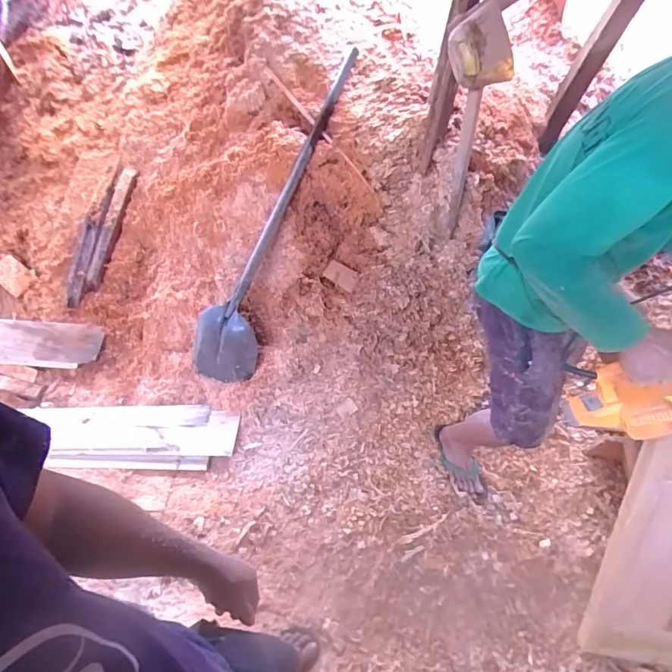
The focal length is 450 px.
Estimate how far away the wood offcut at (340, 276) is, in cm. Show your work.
Endpoints: (325, 268), (355, 285)
True size ≈ 13.3 cm
Apparent size = sqrt((355 - 325)^2 + (285 - 268)^2) = 34 px
Depth = focal length * true size / apparent size = 450 * 13.3 / 34 = 176.0 cm
